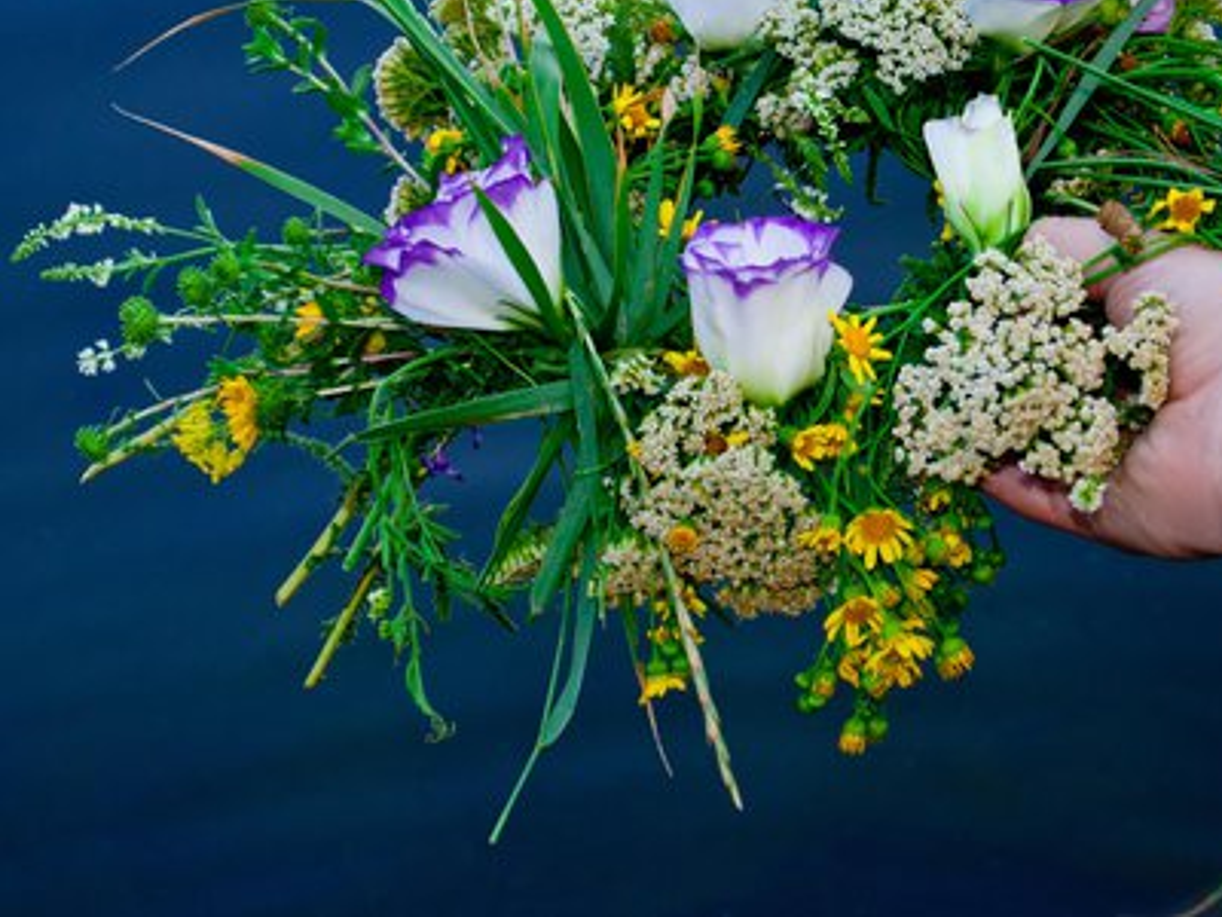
Q: distance between the white flower cluster at (x=1031, y=380) and the green leaf at (x=478, y=411), in centimeters? Reply in plain English. -> approx 14.2 centimeters
Let me check the distance from the surface at (x=490, y=353) to the surface at (x=734, y=340). Answer in centimeters. Reply in plain English. -> My estimate is 7.8 centimeters.
What's the straight distance from the surface at (x=762, y=408) over to the surface at (x=918, y=16), in centimeters? Reply in plain English. -> Roughly 11.8 centimeters in a straight line.
What's the depth to the white flower cluster at (x=1031, y=380), in centimeters? Reply in plain English. -> Roughly 76.6 centimeters from the viewpoint.
Estimate how far from the lens the green leaf at (x=478, y=411) is. Answer in centimeters. Reply in plain English. -> Around 78.8 centimeters.
Distance of the surface at (x=734, y=340) from the lens, in centimeters? Reply in plain English. -> 77.1 centimeters from the camera.
depth from camera for the surface at (x=762, y=408)
Answer in centimeters. Reply in plain English. -> It's roughly 78.4 centimeters from the lens.
